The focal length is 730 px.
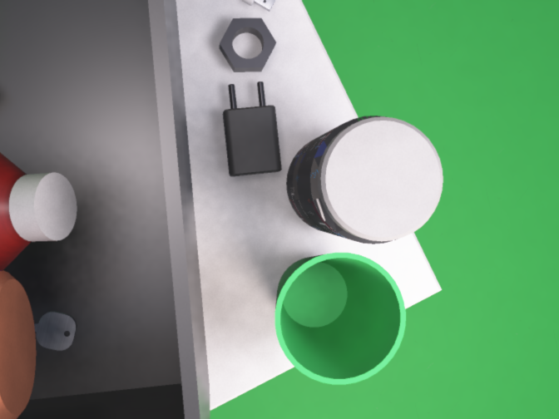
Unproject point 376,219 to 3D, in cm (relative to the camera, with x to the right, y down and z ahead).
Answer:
(4.7, 0.5, 35.6)

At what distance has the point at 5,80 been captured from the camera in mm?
471

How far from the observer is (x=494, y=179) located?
1.485 metres

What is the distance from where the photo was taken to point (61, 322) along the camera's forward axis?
0.474 m

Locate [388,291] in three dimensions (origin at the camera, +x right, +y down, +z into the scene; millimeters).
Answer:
(61, 46, 410)

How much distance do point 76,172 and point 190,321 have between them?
0.239 m

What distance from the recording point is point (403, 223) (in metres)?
0.357

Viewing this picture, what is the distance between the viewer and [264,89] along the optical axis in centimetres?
47.8

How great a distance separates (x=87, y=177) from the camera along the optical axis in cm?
47.7

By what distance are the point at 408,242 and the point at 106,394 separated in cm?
22.6

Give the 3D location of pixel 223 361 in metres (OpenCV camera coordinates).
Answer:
(-0.038, 0.102, 0.491)

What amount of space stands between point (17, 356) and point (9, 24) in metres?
0.247

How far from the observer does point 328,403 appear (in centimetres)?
146.0

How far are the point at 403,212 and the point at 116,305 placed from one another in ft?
0.715

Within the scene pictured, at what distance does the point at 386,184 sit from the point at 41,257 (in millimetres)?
243

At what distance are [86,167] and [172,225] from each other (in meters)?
0.229

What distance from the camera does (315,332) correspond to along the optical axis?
18.88 inches

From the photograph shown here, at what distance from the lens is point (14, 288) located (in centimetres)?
32.1
